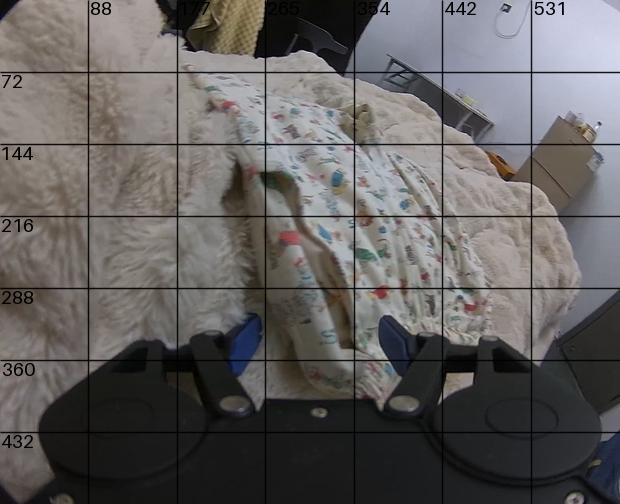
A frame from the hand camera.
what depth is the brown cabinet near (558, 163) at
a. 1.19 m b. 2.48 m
a
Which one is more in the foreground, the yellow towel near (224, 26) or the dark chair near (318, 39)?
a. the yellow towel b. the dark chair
a
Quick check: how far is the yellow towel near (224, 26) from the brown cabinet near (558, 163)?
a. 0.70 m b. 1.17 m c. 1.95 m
c
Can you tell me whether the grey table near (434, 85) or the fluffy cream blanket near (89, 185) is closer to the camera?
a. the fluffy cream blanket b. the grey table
a
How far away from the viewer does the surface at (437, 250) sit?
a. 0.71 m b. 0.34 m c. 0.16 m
b
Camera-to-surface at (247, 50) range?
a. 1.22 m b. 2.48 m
a
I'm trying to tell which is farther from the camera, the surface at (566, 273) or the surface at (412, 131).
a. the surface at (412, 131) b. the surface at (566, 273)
a
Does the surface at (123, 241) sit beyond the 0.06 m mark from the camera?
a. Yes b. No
a
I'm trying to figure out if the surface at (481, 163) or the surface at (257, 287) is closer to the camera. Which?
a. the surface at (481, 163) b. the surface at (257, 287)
b
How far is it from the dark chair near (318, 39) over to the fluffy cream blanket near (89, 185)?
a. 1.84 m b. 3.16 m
a
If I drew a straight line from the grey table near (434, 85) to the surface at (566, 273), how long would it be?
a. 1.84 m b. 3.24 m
a
